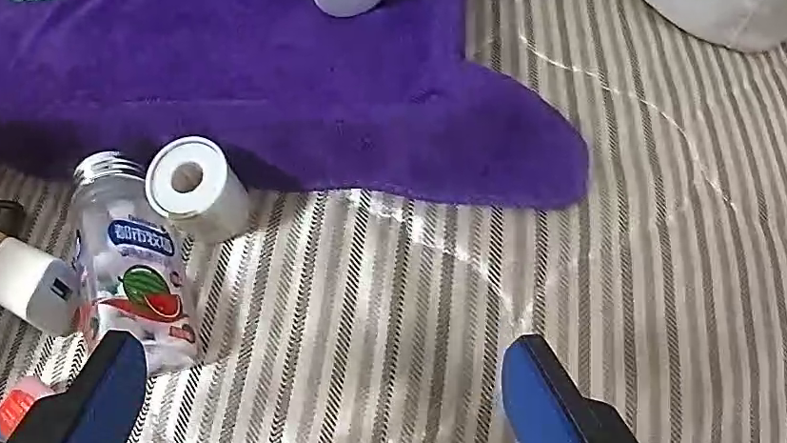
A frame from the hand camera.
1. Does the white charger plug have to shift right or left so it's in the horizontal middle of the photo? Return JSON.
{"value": "right"}
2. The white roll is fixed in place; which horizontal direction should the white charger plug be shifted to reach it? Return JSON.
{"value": "right"}
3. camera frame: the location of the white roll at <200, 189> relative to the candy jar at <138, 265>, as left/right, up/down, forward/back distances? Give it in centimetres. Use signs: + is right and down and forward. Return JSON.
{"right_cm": 1.8, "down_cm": -2.4, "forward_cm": 1.1}
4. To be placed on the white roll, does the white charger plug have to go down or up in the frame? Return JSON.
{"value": "up"}
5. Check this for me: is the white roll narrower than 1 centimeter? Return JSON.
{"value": false}
